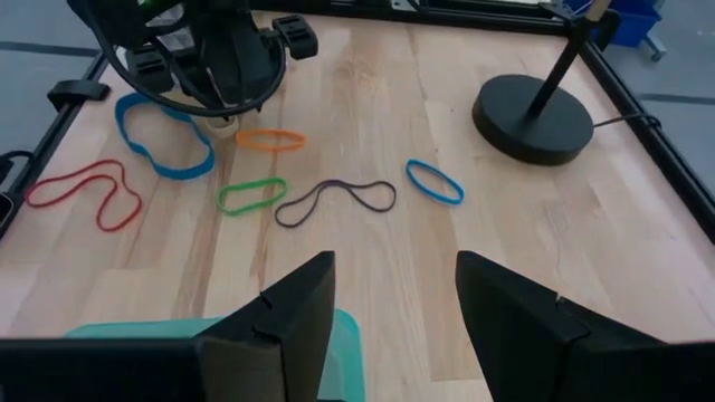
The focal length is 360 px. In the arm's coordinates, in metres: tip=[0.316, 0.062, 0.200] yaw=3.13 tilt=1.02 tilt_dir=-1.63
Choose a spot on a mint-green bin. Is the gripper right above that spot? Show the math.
Mint-green bin: at (343, 380)
Where the gripper would land: (352, 393)
Offset right in the picture ≈ -0.007 m
Offset up in the picture ≈ 0.009 m
Picture right, in the arm's axes = (cos(yaw), sin(yaw)) = (cos(3.13), sin(3.13)) = (-1.000, 0.012)
Picture up, in the arm's axes = (-sin(yaw), cos(yaw)) = (-0.012, -1.000)
Move = offset right * picture right + offset up * picture up = -0.007 * (-1.000, 0.012) + 0.009 * (-0.012, -1.000) = (0.007, -0.009) m
Goal = tip + move = (0.316, 0.062) + (0.007, -0.009) = (0.323, 0.053) m
Length of the move = sqrt(0.007^2 + (-0.009)^2) = 0.011 m
Lined up (within 0.02 m)? 0.011 < 0.02, so yes
